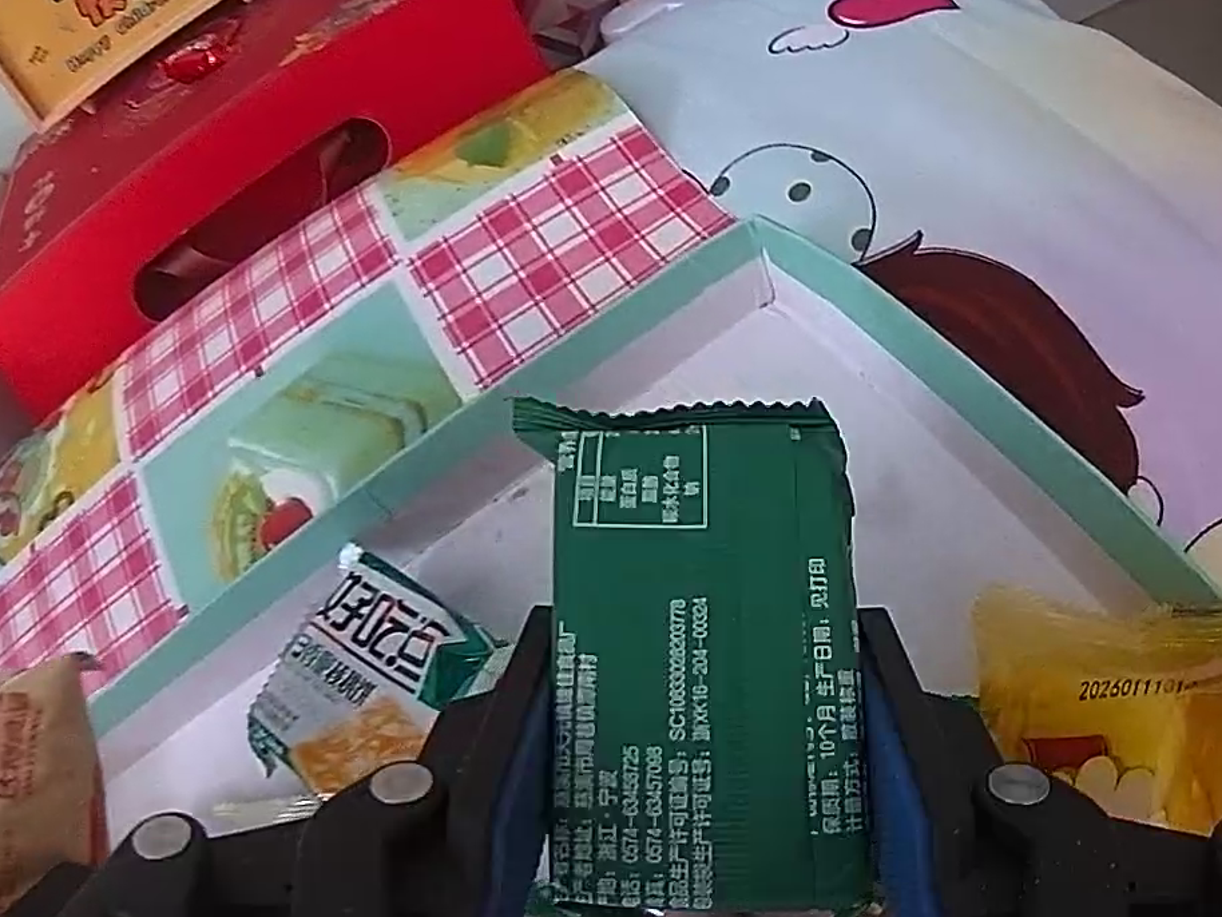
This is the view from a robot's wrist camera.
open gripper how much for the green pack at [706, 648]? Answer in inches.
1.6 inches.
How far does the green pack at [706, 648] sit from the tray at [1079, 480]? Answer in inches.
3.6 inches.
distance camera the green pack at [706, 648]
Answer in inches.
4.1 inches.
